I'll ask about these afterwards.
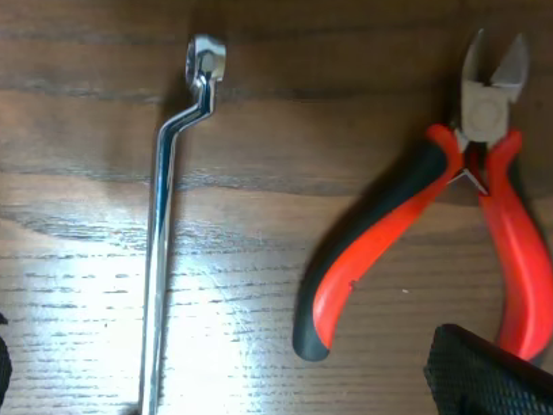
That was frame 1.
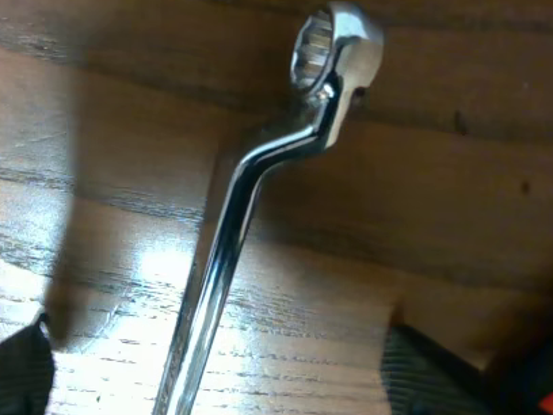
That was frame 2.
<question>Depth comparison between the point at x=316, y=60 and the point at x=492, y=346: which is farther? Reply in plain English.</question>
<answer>Looks like the point at x=492, y=346.</answer>
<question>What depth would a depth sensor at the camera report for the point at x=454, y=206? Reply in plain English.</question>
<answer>About 9.0 cm from the camera.</answer>
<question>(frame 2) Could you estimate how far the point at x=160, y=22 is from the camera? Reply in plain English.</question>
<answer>7.3 cm or so.</answer>
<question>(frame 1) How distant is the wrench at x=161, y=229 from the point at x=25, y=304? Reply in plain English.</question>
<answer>I'd say 5.6 cm.</answer>
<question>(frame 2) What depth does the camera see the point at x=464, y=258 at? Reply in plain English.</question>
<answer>9.4 cm.</answer>
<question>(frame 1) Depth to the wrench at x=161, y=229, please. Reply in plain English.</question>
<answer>13.6 cm from the camera.</answer>
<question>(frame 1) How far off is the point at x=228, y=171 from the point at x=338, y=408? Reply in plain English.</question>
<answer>About 9.7 cm.</answer>
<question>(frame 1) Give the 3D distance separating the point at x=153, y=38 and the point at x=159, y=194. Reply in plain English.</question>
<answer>That's roughly 4.6 cm.</answer>
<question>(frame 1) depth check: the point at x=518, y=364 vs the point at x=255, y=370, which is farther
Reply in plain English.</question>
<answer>The point at x=255, y=370, by depth.</answer>
